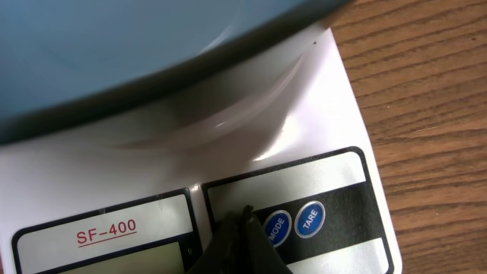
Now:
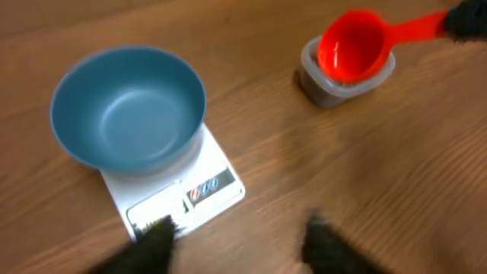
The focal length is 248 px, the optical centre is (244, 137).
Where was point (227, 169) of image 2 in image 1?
[365, 185]
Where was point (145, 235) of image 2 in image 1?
on the gripper
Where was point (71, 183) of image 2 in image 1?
out of view
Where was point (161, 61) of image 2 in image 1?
out of view
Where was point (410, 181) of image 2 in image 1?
out of view
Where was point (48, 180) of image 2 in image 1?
out of view
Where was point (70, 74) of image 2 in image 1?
out of view
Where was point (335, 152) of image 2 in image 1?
out of view
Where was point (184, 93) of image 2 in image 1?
out of view
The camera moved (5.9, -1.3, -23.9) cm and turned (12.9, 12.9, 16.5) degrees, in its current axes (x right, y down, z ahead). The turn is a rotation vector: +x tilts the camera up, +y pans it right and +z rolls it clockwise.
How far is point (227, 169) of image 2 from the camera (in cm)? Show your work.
In image 1: (365, 185)
Lens distortion: small
Corrected for the turn = (365, 185) rotated by (-12.9, -12.9, -16.5) degrees = (323, 210)
Parallax in x = 323 - 227 = 96 px
Pixels from centre = 323 - 244 = 79 px
Depth = (focal length * move right - pixels from centre * move ahead) / parallax = (248 * 5.9 - 79 * (-23.9)) / 96 = (1463.2 - (-1888.1)) / 96 = 3351.3 / 96 = 34.9 cm
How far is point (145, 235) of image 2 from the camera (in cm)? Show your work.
In image 1: it moves with the camera, so can't triangulate
Depth by eye ≈ 7.1 cm
